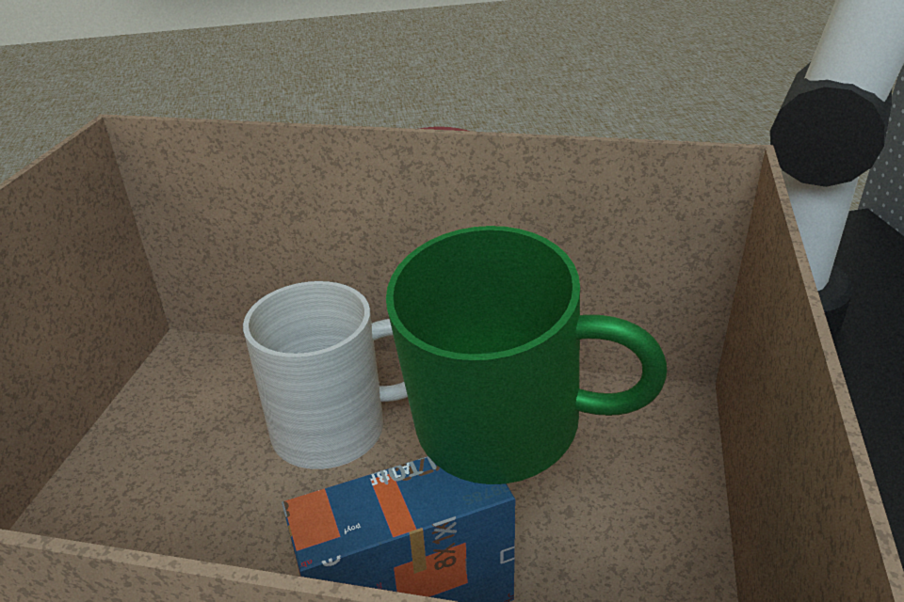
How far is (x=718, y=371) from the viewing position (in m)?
0.503

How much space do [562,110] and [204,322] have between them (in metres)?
2.888

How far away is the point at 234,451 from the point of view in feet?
1.567

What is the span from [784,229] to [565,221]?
0.454ft

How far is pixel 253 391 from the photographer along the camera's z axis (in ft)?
1.710

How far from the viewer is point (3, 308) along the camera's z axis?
417mm

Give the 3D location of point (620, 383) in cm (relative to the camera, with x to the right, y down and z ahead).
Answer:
(11.1, 5.4, 51.4)

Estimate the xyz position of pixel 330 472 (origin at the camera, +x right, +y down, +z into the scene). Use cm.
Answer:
(-7.2, 10.2, 46.0)

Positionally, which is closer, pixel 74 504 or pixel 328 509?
pixel 328 509

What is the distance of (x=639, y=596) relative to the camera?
386mm

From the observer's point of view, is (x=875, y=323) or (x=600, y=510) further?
(x=875, y=323)

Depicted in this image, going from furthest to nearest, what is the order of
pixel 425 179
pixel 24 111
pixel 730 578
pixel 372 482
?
1. pixel 24 111
2. pixel 425 179
3. pixel 730 578
4. pixel 372 482

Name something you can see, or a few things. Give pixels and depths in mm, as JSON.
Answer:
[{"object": "mug", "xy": [321, 386], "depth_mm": 426}]

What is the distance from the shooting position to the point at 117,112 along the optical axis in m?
3.440

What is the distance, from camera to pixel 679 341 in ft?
1.628

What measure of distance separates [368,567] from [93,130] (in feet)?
1.051

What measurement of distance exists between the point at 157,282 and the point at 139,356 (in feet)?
0.176

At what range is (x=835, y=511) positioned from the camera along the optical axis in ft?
0.816
